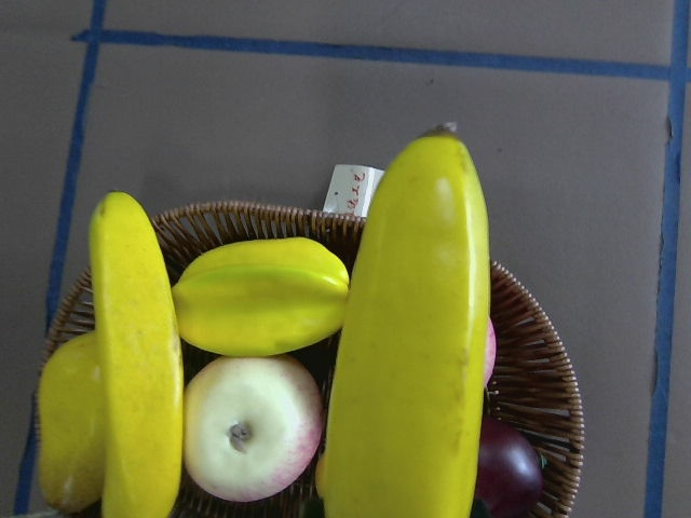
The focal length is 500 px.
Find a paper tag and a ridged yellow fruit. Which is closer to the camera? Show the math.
Paper tag: pixel (353, 183), depth ≈ 32.7 cm
Ridged yellow fruit: pixel (406, 391), depth ≈ 12.6 cm
Comparison: 12.6 < 32.7
Answer: ridged yellow fruit
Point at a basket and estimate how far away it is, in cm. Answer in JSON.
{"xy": [533, 394], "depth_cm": 28.6}
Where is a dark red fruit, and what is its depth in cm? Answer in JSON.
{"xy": [510, 469], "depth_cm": 25.4}
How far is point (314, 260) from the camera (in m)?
0.271
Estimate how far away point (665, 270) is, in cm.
31.4
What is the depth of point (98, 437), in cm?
25.2
